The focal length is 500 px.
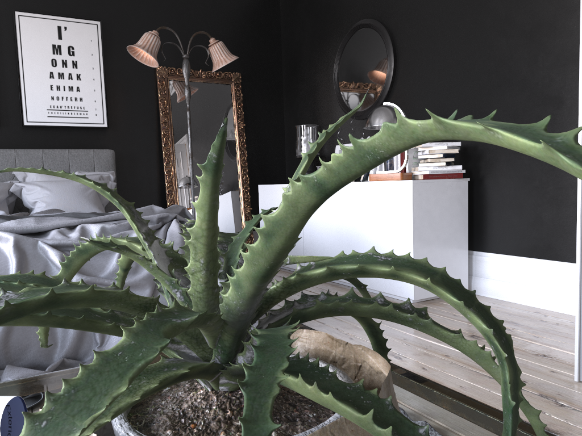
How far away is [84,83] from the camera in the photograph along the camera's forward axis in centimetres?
504

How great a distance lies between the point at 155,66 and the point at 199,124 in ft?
3.07

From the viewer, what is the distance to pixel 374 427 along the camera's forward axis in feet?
0.77

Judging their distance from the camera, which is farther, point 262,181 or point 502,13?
point 262,181

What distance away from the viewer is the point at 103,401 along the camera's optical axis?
0.64 ft

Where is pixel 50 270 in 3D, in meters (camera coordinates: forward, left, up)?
(2.55, 1.22, -0.22)

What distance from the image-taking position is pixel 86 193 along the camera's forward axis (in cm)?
450

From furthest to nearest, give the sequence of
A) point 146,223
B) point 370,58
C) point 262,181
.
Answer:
point 262,181 → point 370,58 → point 146,223

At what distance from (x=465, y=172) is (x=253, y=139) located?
9.79 ft

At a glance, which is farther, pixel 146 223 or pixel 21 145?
pixel 21 145

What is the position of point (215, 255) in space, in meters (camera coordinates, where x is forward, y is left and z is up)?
(0.31, 0.05, -0.02)

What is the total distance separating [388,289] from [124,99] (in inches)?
135

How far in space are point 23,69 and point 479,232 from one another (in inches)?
172

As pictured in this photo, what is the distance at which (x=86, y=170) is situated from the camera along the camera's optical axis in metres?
4.98

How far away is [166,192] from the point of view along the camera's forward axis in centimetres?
541

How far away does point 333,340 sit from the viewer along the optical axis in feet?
1.44

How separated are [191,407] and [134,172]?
534cm

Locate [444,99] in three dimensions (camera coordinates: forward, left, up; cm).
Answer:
(400, -122, 102)

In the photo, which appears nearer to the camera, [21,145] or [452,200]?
[452,200]

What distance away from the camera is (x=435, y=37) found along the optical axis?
13.2 feet

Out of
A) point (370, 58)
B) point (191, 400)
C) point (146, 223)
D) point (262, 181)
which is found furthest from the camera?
point (262, 181)

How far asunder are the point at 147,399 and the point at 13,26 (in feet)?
17.9

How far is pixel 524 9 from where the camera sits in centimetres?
335
